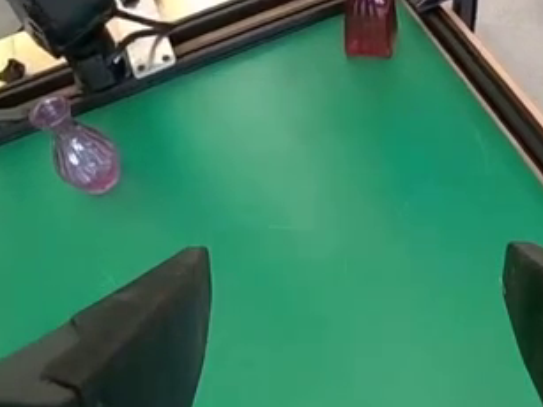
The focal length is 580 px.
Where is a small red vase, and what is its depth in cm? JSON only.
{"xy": [370, 2], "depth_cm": 58.2}
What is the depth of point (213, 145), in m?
0.60
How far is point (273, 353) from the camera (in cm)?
47.4
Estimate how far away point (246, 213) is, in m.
0.55
